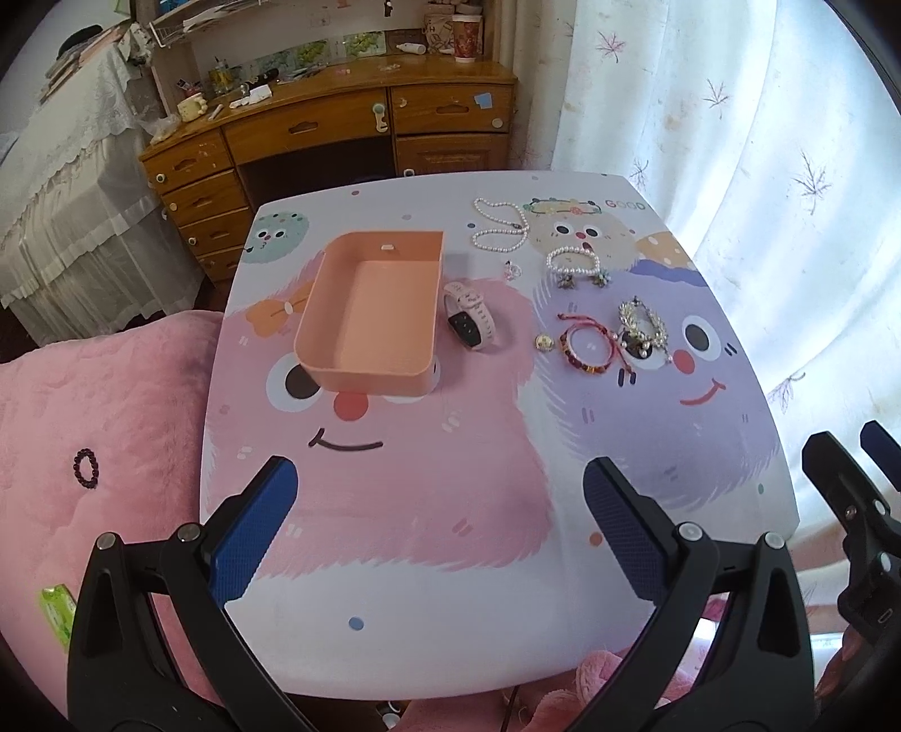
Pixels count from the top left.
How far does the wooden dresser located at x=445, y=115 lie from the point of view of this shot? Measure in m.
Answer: Around 0.796 m
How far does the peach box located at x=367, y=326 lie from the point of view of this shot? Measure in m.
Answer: Around 0.359 m
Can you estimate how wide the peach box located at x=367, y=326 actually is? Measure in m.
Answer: Around 0.136 m
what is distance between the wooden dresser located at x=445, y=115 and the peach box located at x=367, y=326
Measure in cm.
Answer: Around 77.2 cm
